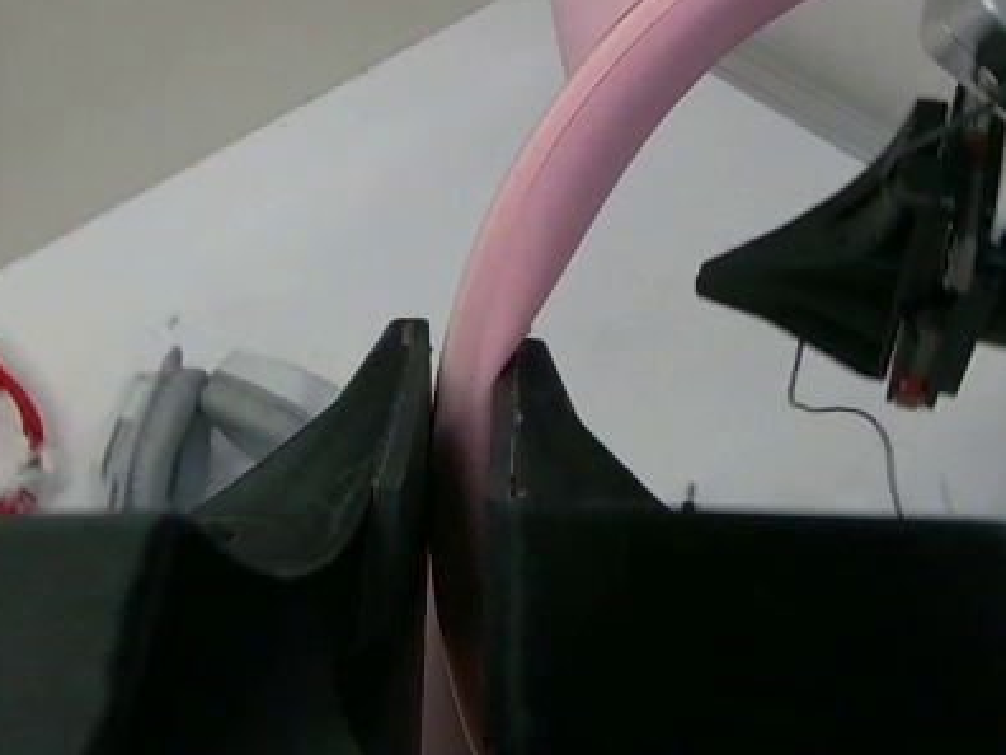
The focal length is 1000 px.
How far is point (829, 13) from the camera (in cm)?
91.8
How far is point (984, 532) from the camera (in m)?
0.035
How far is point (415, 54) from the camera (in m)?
0.968
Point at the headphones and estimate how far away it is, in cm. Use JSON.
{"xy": [181, 413], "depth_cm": 59.9}
